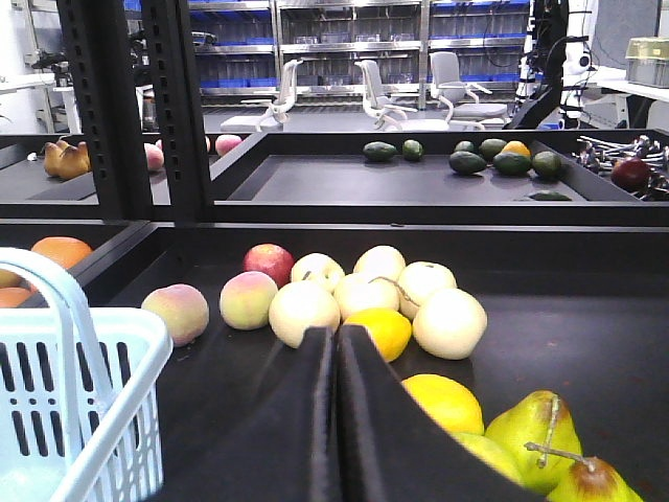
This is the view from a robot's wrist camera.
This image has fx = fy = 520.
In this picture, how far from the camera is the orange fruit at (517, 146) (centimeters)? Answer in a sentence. Seen from the camera, the orange fruit at (517, 146) lies at a depth of 136.9 cm.
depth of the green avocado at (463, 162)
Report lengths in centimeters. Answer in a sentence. From where the picture was taken, the green avocado at (463, 162) is about 133.5 cm away.
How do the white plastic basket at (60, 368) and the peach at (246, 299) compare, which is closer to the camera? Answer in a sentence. For the white plastic basket at (60, 368) versus the peach at (246, 299), closer to the camera is the white plastic basket.
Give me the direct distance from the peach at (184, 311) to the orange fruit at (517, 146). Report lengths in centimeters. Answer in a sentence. A straight line from the peach at (184, 311) to the orange fruit at (517, 146) would be 105.1 cm long.
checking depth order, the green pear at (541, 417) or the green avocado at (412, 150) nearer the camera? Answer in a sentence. Of the green avocado at (412, 150) and the green pear at (541, 417), the one nearer the lens is the green pear.
